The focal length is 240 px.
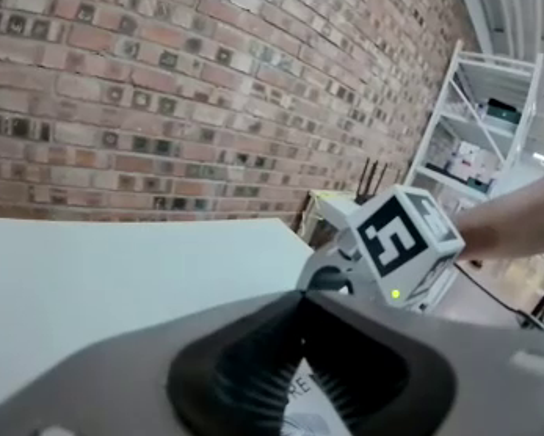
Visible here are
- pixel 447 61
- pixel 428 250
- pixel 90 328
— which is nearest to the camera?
pixel 428 250

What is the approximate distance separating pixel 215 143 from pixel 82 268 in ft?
1.753

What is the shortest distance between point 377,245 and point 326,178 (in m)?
1.013

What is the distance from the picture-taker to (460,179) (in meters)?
1.565

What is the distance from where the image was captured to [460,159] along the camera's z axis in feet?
7.174

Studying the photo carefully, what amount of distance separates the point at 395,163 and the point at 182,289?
1631 millimetres

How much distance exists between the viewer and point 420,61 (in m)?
1.168

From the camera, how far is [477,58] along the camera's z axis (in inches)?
56.77

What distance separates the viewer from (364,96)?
1024 millimetres

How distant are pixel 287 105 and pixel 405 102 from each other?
976 mm

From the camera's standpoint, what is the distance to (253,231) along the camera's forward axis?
1.919 feet

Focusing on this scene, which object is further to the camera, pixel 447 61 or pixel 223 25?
pixel 447 61

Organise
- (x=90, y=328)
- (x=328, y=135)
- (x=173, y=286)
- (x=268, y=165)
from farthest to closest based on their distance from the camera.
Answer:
(x=328, y=135) > (x=268, y=165) > (x=173, y=286) > (x=90, y=328)

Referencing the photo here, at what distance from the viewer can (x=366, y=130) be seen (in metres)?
1.157

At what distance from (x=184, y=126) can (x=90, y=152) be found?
273mm

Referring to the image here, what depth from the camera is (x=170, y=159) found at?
0.669 metres

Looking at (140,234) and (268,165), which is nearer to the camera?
(140,234)

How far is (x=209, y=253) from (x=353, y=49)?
1011 mm

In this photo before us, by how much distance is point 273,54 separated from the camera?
0.667 metres

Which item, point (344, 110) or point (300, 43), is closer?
point (300, 43)

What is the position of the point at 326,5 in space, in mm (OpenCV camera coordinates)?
(201, -797, 657)

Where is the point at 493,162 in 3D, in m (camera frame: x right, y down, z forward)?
(2.554, -0.541, 2.033)

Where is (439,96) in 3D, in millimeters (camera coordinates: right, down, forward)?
(1391, -961, 1505)
